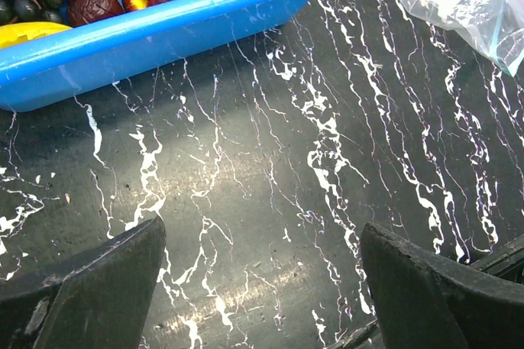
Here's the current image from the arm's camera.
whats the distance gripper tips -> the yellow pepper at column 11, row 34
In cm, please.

25.7 cm

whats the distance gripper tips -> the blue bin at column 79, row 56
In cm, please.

16.2 cm

